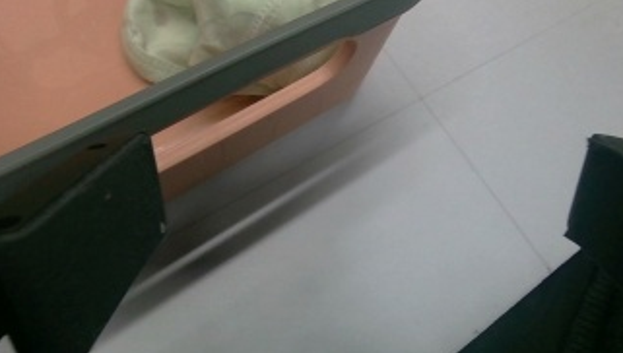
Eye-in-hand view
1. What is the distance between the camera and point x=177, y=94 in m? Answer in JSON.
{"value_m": 0.104}
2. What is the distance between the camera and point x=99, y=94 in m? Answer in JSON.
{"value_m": 0.190}
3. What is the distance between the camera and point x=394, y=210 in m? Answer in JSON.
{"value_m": 0.190}
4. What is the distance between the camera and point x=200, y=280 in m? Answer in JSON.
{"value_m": 0.169}
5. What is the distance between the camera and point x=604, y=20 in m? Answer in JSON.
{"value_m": 0.254}
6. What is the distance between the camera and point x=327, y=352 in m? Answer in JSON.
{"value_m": 0.164}
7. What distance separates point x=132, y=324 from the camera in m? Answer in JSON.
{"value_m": 0.160}
